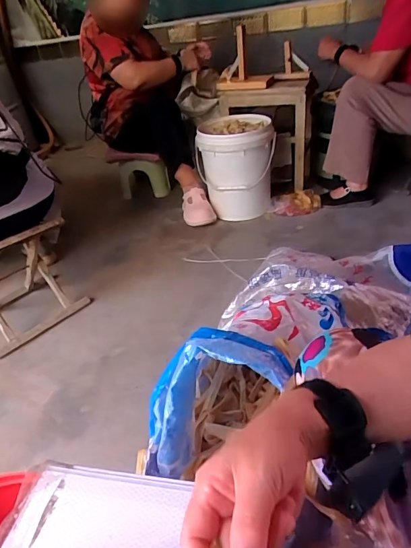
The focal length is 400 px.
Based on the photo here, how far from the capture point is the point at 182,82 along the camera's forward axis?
1.650 metres

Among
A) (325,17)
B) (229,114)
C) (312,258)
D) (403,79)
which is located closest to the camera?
(312,258)

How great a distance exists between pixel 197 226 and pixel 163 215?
229mm

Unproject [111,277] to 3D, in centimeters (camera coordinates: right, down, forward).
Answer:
(-32.9, 1.1, 139.6)

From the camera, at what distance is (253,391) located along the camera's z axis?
0.843m

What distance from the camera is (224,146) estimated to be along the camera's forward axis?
144.4 cm

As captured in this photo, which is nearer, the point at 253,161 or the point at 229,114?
the point at 253,161

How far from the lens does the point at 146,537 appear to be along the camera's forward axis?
0.358 metres

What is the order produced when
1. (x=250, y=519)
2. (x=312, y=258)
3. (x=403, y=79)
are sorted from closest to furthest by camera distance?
1. (x=250, y=519)
2. (x=312, y=258)
3. (x=403, y=79)

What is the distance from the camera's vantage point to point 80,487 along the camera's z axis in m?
0.403

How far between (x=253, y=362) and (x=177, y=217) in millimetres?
1241

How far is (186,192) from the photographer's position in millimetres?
1635

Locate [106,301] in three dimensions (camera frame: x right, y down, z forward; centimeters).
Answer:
(-31.2, 8.6, 125.1)

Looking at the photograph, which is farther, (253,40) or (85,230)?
(253,40)

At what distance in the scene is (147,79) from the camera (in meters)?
1.565

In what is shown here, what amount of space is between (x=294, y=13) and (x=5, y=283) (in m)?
1.982

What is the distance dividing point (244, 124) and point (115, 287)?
0.785 m

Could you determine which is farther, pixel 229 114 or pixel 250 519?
pixel 229 114

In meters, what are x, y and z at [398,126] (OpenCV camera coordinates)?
(0.690, -0.526, 1.427)

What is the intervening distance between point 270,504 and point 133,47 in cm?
160.1

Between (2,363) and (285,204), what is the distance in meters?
1.145

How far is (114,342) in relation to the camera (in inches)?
43.05

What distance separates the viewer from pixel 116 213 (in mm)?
1854
